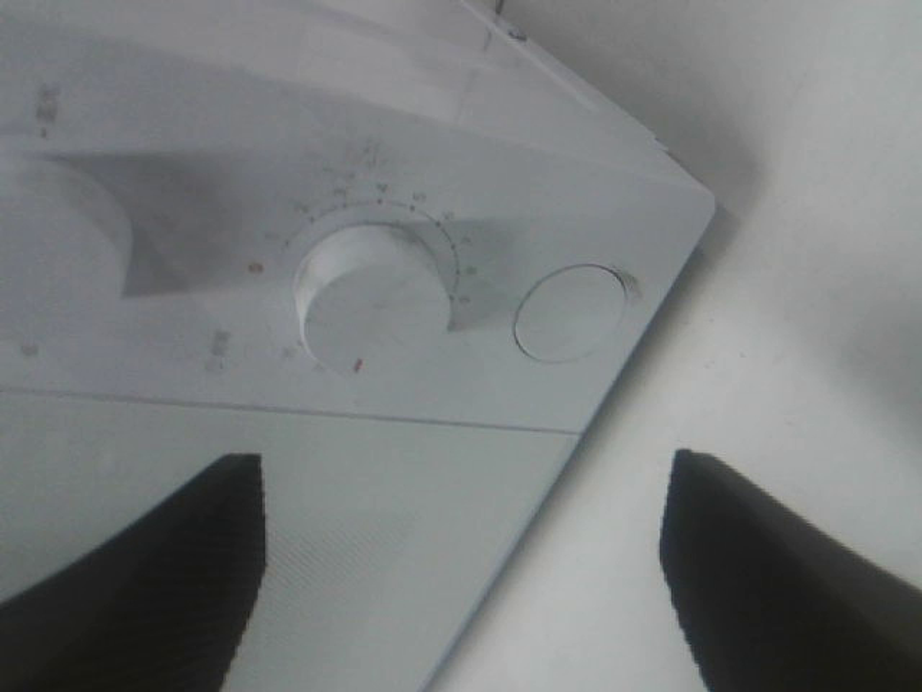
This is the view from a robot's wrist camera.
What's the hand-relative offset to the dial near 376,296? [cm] left by 1.9, then up by 1.7, then forward by 5.7
